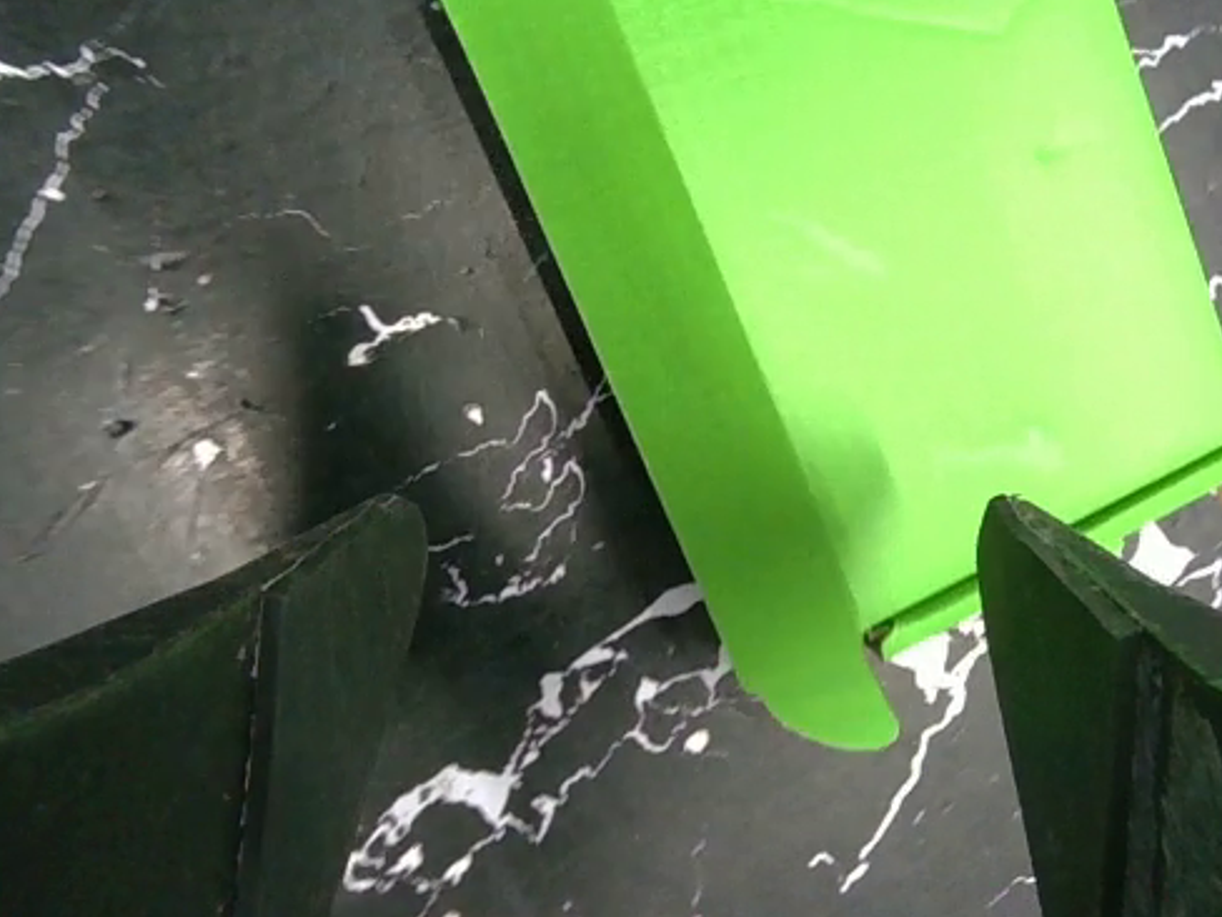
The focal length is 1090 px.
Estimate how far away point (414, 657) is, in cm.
18.6
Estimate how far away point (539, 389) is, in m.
0.19
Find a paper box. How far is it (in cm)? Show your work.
Location: (890, 206)
Edge pixels: (584, 322), (1138, 77)
Size in pixels = √((1138 − 584)² + (322 − 77)²) = 606 px
Real size ≈ 10.1 cm
Depth = focal length × real size ÷ size in pixels = 1090 × 10.1 ÷ 606 = 18.2 cm
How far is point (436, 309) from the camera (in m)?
0.18
